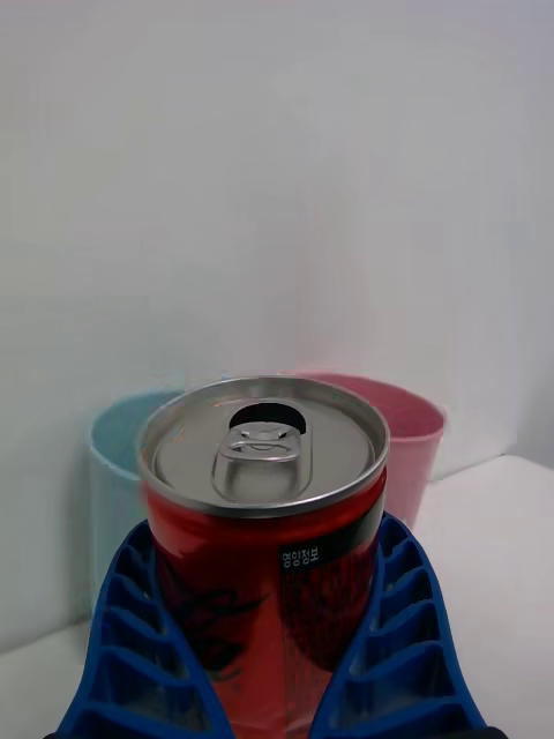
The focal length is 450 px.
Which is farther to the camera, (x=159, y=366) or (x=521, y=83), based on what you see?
(x=521, y=83)

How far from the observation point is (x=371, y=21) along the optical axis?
40.7 centimetres

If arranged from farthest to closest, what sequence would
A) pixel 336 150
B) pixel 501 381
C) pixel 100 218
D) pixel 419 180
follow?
pixel 501 381, pixel 419 180, pixel 336 150, pixel 100 218

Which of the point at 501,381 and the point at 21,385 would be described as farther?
the point at 501,381

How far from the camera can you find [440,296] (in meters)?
0.59

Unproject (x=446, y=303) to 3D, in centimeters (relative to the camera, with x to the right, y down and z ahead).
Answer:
(22.8, -9.2, 60.3)

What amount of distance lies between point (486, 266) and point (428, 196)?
6.73 inches

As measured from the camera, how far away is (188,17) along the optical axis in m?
0.32

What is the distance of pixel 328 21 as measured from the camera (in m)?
0.38

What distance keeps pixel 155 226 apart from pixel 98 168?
0.06 m

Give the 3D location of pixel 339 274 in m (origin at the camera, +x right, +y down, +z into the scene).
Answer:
(0.068, -0.103, 0.478)

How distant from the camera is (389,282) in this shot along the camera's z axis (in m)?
0.53

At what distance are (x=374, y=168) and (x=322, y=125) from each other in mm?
79

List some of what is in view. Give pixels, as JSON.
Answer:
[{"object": "can", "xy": [263, 543]}]

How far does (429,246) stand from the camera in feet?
1.80

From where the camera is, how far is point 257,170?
0.39 metres

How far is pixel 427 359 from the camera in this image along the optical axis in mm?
619

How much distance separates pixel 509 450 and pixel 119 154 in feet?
2.80
